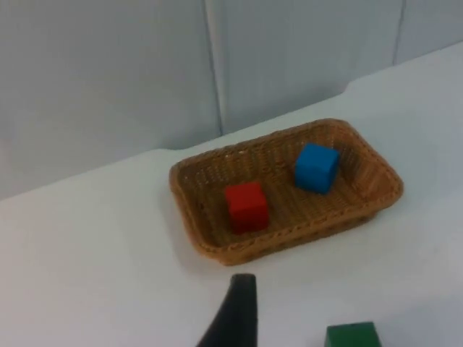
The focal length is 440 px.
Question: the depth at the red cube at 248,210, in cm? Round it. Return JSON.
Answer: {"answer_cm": 58}

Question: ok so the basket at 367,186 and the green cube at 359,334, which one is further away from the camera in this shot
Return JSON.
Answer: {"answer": "basket"}

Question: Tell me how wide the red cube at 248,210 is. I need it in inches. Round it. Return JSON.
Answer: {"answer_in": 2}

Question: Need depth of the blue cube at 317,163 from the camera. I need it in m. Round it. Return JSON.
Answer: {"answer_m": 0.63}

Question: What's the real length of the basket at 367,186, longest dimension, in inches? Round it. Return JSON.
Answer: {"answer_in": 12}

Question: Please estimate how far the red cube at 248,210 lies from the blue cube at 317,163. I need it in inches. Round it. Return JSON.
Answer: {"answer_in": 5}

